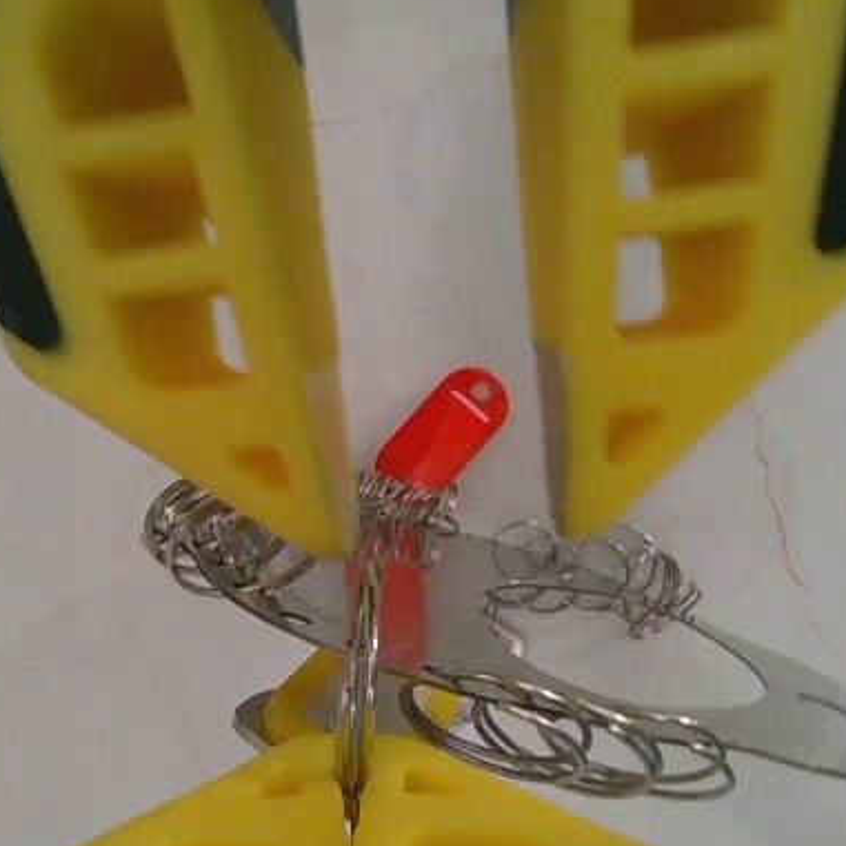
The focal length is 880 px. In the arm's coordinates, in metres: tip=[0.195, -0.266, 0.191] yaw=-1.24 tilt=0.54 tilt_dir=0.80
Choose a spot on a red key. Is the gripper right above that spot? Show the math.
Red key: pixel (440, 427)
Going straight down, the gripper lands at: (509, 591)
Error right in the picture ≈ -0.017 m
Error up in the picture ≈ 0.049 m
Picture right, in the arm's axes = (cos(yaw), sin(yaw)) = (cos(-1.24), sin(-1.24)) = (0.325, -0.946)
Picture up, in the arm's axes = (-sin(yaw), cos(yaw)) = (0.946, 0.325)
Move = error right × picture right + error up × picture up = -0.017 × (0.325, -0.946) + 0.049 × (0.946, 0.325) = (0.041, 0.032) m
New position = tip + move = (0.195, -0.266) + (0.041, 0.032) = (0.236, -0.234) m
Length of the move = √(0.041² + 0.032²) = 0.052 m
Lined up (within 0.02 m)? 0.052 ≥ 0.02, so no
